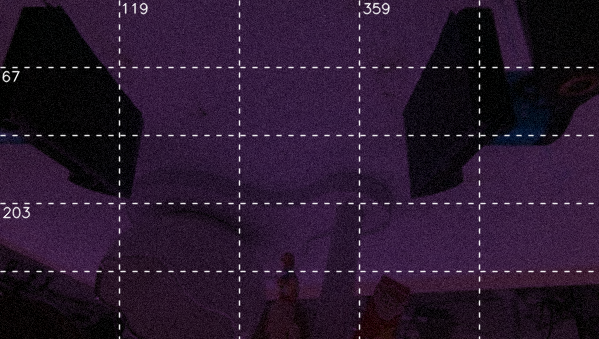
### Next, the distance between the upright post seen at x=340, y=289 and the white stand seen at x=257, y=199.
about 9.9 centimetres

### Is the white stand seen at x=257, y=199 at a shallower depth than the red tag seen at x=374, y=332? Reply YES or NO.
NO

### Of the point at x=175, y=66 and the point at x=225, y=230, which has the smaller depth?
the point at x=175, y=66

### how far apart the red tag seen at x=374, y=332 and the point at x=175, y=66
about 18.0 centimetres

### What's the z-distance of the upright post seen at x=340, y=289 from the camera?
about 22.8 centimetres

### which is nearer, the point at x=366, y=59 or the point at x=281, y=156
the point at x=366, y=59

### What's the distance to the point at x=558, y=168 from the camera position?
about 21.2 centimetres

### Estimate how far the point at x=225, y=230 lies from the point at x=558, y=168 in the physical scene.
about 23.2 centimetres

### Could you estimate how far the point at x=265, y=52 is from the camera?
about 19.5 centimetres

